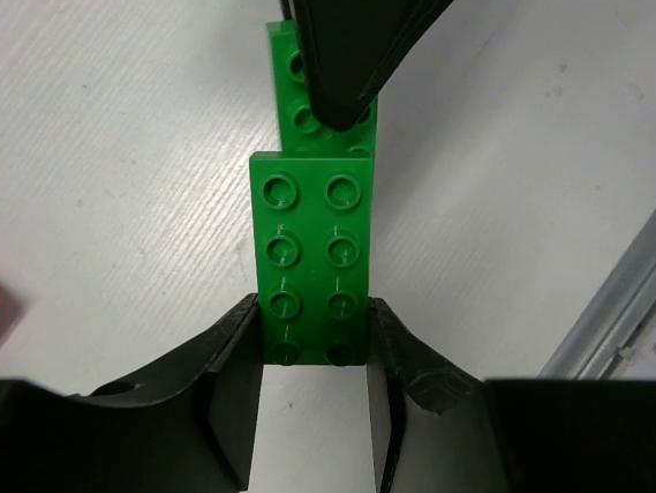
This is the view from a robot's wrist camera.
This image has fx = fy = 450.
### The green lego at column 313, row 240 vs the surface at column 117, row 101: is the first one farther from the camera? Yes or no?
no

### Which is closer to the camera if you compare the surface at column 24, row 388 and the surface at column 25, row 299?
the surface at column 24, row 388

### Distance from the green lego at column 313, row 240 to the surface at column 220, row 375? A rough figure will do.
5 centimetres

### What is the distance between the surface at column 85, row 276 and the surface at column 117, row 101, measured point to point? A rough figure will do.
11 centimetres

